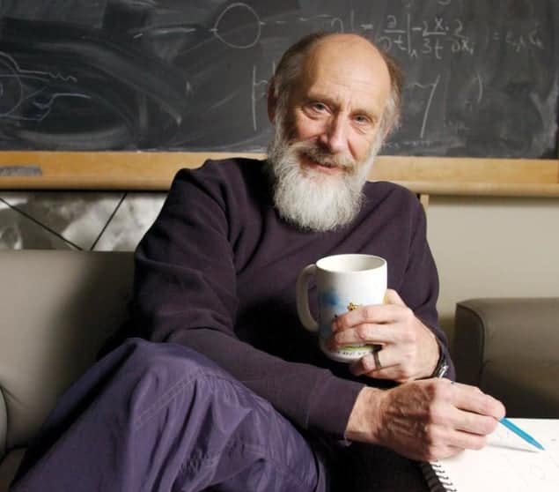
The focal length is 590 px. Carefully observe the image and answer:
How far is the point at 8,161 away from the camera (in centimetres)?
168

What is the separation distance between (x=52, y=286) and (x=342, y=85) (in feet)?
2.39

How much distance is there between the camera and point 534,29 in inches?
70.0

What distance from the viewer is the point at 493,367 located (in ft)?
4.36

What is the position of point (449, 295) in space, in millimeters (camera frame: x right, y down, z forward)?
(528, 155, 1821)

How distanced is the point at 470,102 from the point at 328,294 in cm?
119

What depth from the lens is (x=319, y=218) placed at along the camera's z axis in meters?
1.13

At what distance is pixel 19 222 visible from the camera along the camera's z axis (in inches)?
66.2

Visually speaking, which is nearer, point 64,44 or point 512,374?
point 512,374

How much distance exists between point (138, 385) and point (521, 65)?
5.29 ft

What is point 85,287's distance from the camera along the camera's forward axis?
49.3 inches

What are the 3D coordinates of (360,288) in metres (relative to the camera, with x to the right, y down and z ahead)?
(0.11, 0.06, 0.81)

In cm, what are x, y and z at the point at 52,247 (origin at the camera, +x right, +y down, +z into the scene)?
(-67, 0, 172)

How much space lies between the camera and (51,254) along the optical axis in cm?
130

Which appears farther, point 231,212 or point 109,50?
point 109,50

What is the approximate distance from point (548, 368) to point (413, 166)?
75 centimetres

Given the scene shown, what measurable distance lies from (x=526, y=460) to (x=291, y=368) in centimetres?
33

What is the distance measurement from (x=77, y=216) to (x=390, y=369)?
1.12 m

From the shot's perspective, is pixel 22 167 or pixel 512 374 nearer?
pixel 512 374

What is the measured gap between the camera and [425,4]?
1.74 metres

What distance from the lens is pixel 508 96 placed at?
5.89 feet
